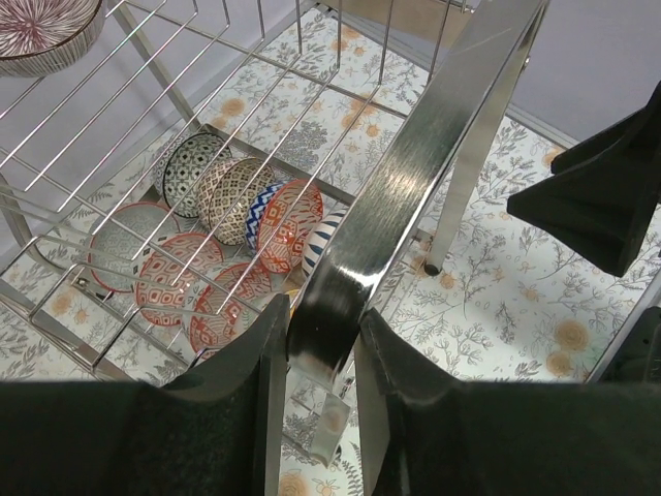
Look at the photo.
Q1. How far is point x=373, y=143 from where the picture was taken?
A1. 62.8 centimetres

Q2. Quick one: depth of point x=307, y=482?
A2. 46.3 centimetres

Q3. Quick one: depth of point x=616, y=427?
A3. 3.2 centimetres

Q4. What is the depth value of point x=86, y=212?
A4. 62.7 centimetres

